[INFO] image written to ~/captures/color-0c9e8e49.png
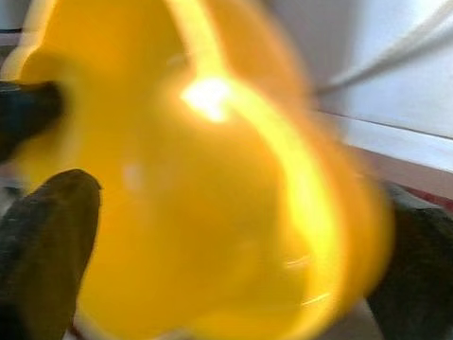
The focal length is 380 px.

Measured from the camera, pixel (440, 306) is 6.7 cm away.
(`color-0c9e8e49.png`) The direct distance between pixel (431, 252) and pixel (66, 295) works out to 7.0 cm.
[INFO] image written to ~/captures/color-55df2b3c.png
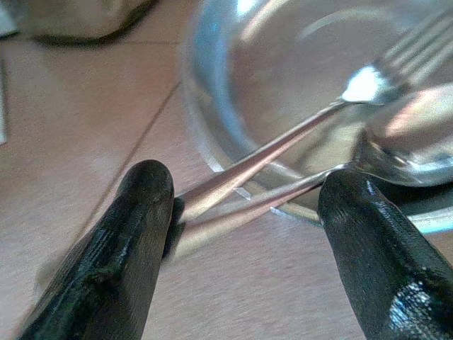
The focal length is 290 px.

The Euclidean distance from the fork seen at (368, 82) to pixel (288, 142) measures 5.0 cm.
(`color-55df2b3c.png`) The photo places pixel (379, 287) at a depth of 6.5 cm.
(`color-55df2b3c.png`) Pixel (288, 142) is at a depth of 13.0 cm.
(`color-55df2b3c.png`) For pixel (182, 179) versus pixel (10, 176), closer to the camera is pixel (182, 179).
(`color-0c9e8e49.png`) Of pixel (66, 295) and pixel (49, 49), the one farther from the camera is pixel (49, 49).
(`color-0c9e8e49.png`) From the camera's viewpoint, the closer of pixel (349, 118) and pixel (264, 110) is pixel (264, 110).
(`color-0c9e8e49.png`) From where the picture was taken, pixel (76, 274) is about 8.0 cm away.
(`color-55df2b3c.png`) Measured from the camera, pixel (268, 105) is 15.8 cm away.
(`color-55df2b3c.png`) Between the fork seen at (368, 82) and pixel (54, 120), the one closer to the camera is the fork seen at (368, 82).
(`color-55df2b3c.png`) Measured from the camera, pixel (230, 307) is 11.8 cm away.
